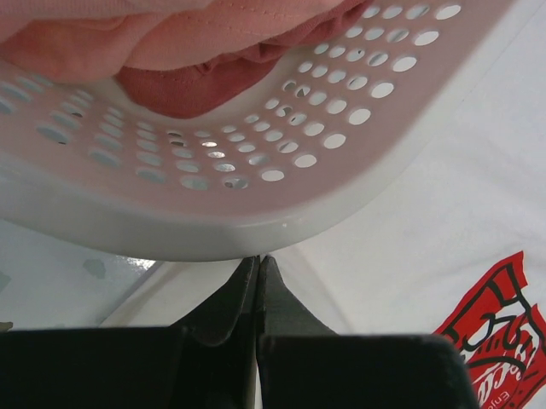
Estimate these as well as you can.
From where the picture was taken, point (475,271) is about 28 centimetres away.
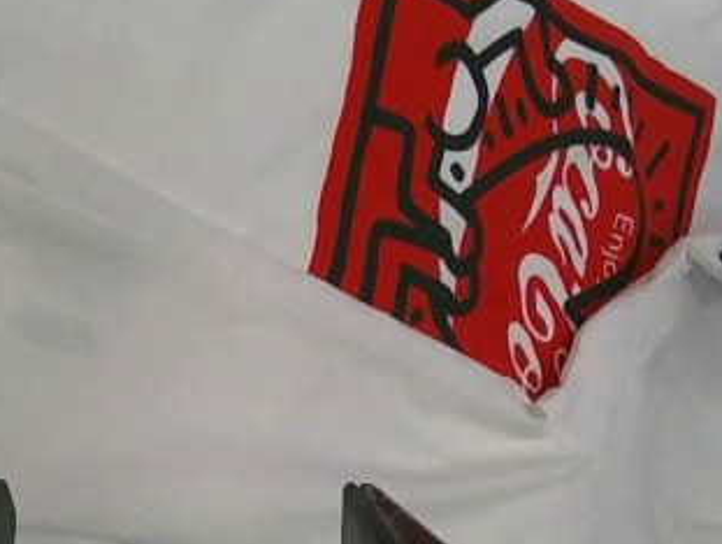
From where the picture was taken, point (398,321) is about 36 centimetres away.
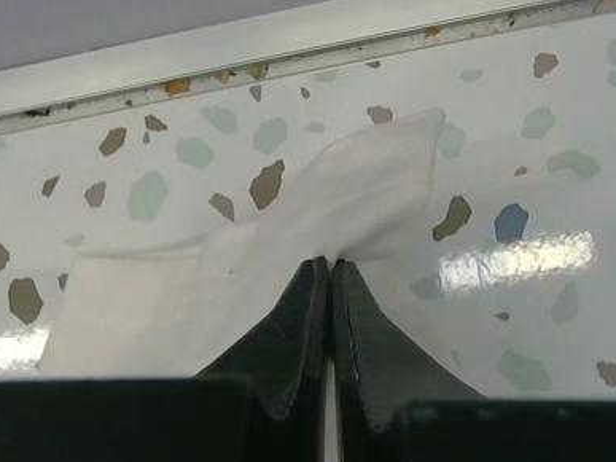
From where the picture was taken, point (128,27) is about 27 centimetres away.
